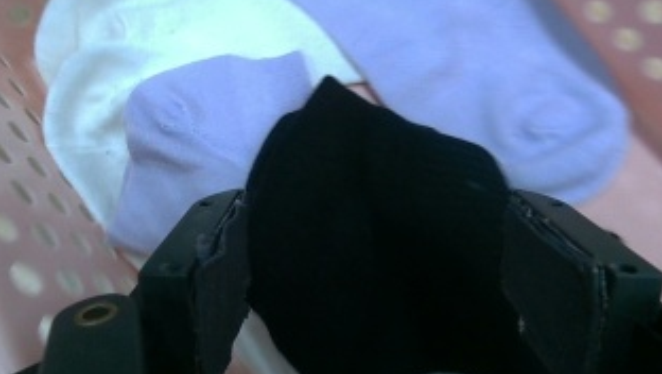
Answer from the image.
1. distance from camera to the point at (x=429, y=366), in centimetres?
approximately 13.9 centimetres
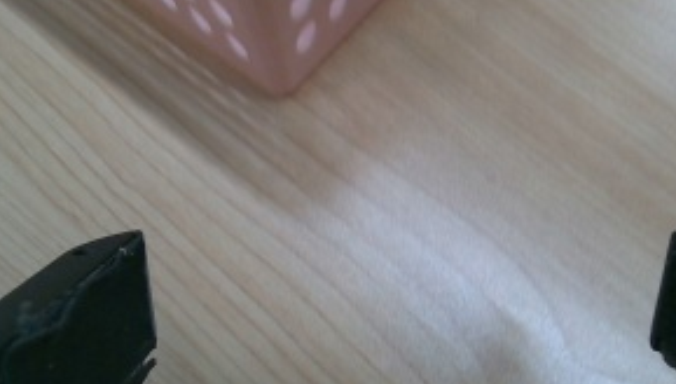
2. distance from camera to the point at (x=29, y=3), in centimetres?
approximately 19.2 centimetres
